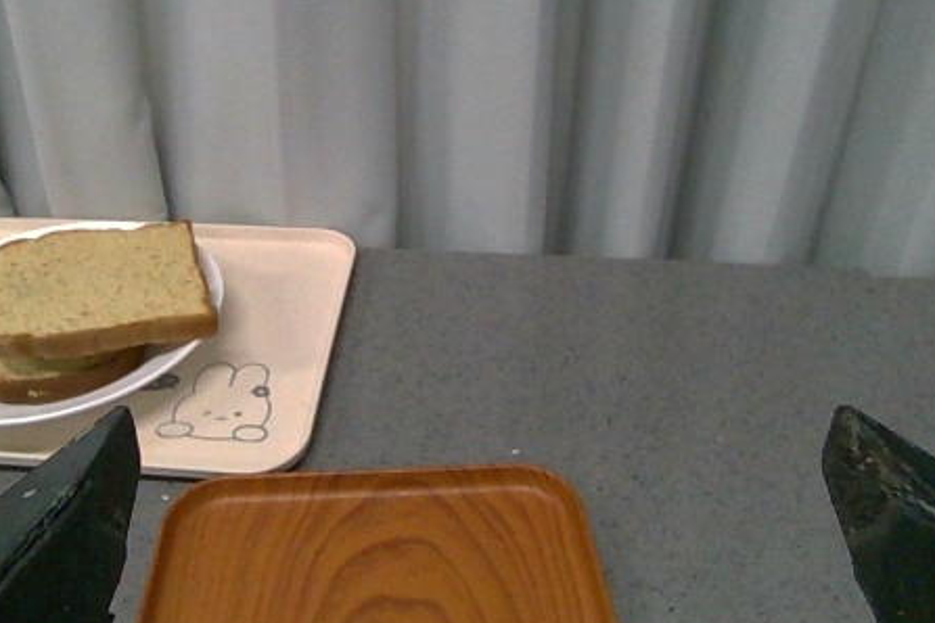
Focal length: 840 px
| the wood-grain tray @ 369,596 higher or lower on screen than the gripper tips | lower |
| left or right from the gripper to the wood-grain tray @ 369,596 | left |
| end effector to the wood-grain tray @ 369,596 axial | 19 cm |
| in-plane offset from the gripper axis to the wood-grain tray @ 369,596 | 2 cm left; 28 cm down |
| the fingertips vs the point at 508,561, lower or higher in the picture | higher |
